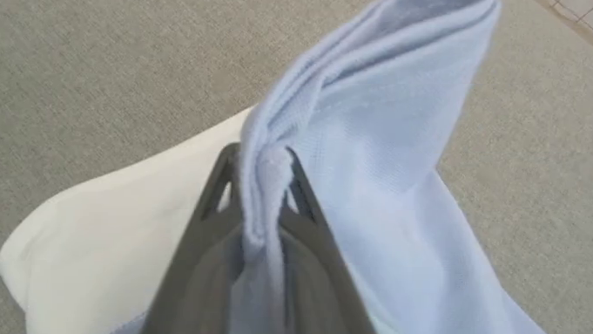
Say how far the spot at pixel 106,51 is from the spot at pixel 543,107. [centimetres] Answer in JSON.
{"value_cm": 27.8}
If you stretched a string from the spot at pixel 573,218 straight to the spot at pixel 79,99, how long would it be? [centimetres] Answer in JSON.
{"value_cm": 28.6}
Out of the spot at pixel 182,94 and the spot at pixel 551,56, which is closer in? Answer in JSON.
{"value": "spot at pixel 182,94"}
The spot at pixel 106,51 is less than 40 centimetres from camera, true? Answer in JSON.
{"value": true}
